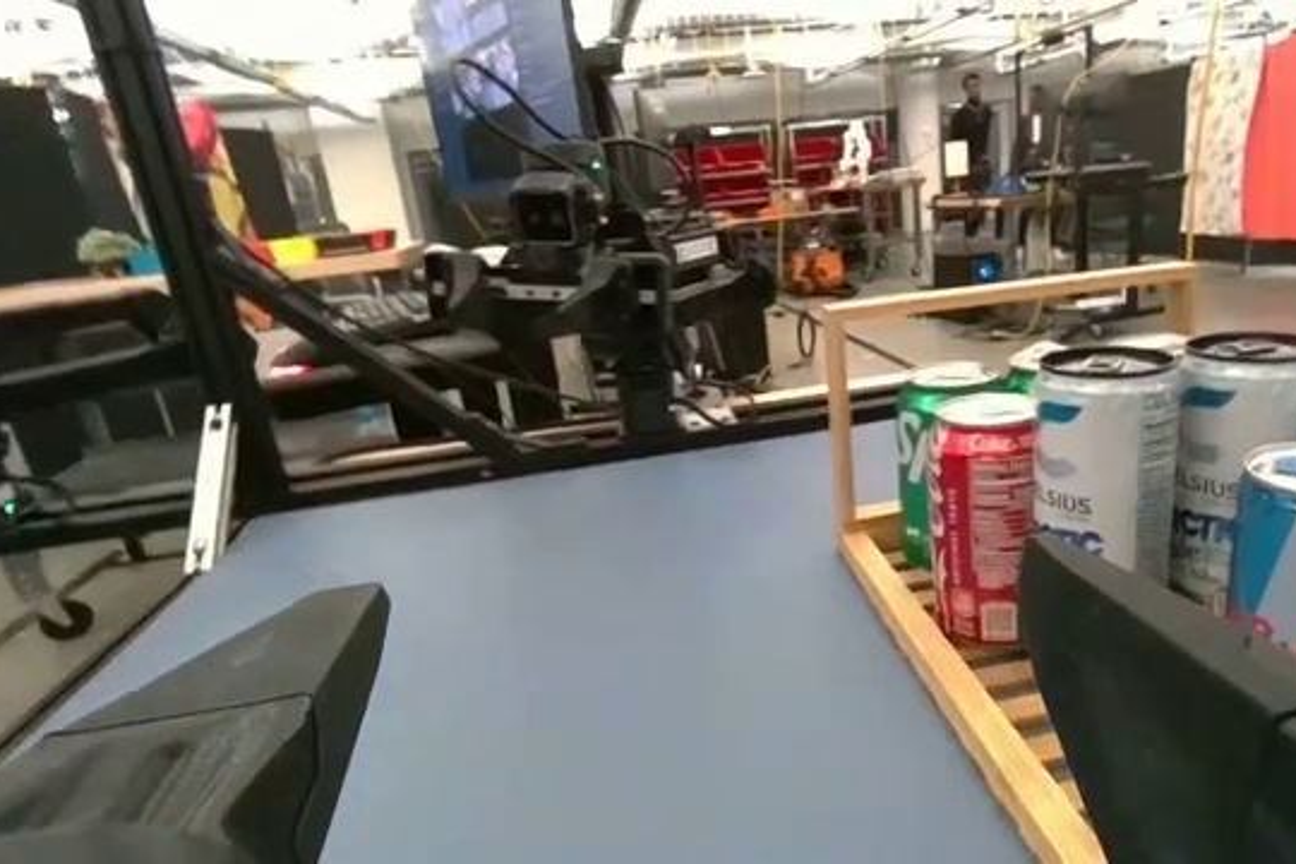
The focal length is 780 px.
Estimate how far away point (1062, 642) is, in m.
0.094
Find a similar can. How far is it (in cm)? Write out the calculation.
Pixel: (985, 430)
Opposite edges: (978, 641), (984, 394)
Size in the image = sqrt((984 - 978)**2 + (641 - 394)**2) = 247 px
True size ~ 12.2 cm
Distance from the camera = focal length * true size / size in the image = 780 * 12.2 / 247 = 38.5 cm
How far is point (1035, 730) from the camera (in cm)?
32.8
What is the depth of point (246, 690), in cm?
7.4
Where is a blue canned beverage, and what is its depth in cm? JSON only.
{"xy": [1294, 488], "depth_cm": 25.3}
